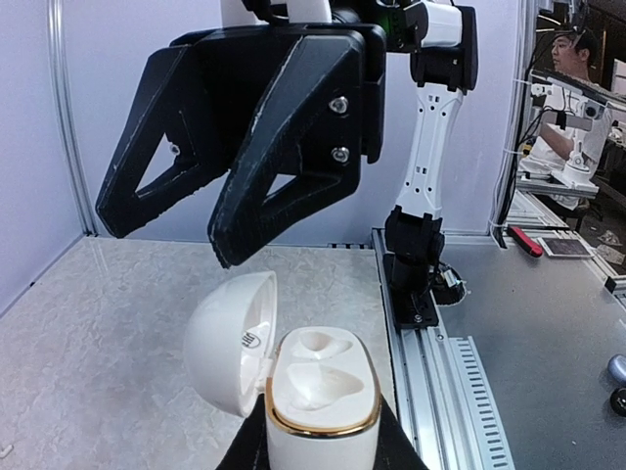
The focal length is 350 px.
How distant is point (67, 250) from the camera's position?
0.70m

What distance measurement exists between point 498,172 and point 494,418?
535 mm

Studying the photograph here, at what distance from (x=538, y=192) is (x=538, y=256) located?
0.51m

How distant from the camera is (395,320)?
503 mm

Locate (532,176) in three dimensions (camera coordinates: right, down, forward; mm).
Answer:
(809, -219, 1092)

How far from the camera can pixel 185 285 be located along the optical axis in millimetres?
587

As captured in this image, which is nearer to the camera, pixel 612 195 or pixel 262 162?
pixel 262 162

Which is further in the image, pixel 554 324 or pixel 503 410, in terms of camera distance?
pixel 554 324

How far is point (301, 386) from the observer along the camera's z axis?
0.07 m

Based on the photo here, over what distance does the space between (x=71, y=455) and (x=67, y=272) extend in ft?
1.45

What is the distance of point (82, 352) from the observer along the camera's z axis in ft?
1.40

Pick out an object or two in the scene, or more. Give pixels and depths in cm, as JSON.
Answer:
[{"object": "case", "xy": [323, 411], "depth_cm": 6.0}]

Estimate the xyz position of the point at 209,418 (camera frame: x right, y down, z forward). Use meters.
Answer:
(-0.123, 0.216, 0.358)

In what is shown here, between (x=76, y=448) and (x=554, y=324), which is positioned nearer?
(x=76, y=448)

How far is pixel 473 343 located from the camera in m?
0.46

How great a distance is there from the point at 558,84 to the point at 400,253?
462 mm

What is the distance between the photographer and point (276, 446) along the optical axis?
0.202ft

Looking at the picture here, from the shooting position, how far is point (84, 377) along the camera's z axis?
1.266ft
